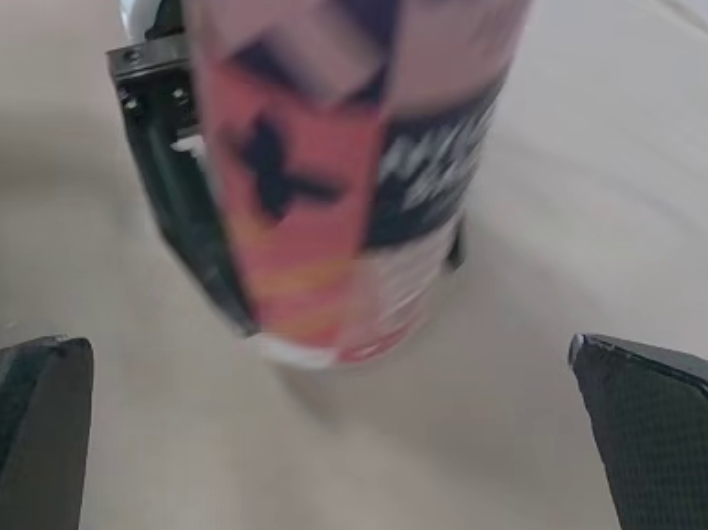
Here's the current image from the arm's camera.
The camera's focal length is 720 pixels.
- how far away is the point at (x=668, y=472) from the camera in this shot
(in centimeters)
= 8.4
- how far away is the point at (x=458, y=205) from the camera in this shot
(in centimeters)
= 16.7
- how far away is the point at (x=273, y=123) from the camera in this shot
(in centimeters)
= 13.3
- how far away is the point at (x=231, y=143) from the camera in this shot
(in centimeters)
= 14.2
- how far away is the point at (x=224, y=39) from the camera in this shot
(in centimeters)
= 12.5
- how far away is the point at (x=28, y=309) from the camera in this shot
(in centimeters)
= 22.7
